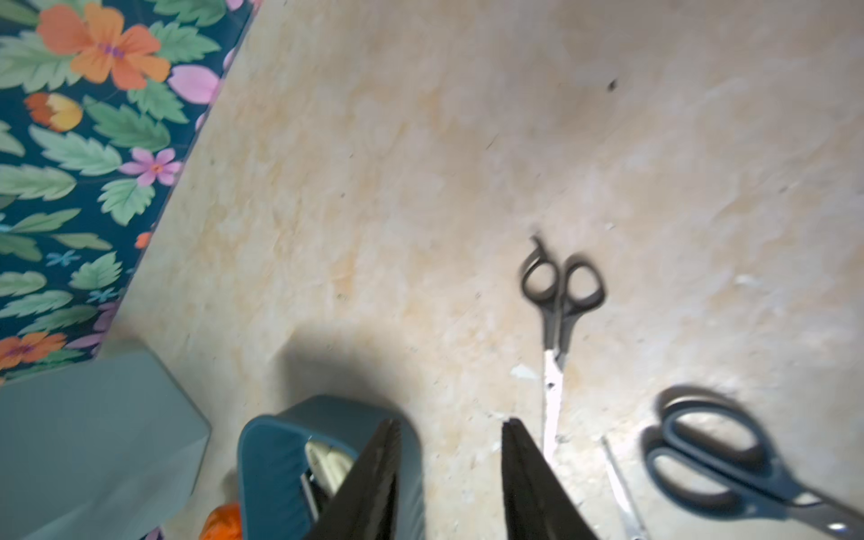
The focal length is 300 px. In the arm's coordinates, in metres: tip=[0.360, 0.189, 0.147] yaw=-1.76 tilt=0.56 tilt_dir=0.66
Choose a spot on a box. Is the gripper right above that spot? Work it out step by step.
Box: pixel (276, 448)
Spot straight below the gripper: (522, 322)
Gap right in the image ≈ -0.216 m
Gap up in the image ≈ -0.130 m
Image right, in the arm's axes = (cos(yaw), sin(yaw)) = (cos(-1.76), sin(-1.76)) = (-0.188, -0.982)
Image up, in the arm's axes = (-sin(yaw), cos(yaw)) = (0.982, -0.188)
Move = gap right × image right + gap up × image up = -0.216 × (-0.188, -0.982) + (-0.130) × (0.982, -0.188) = (-0.087, 0.237) m
Goal = tip + move = (0.360, 0.189) + (-0.087, 0.237) = (0.273, 0.426) m
Length of the move = √((-0.087)² + 0.237²) = 0.252 m
Lined up (within 0.02 m)? 0.252 ≥ 0.02, so no
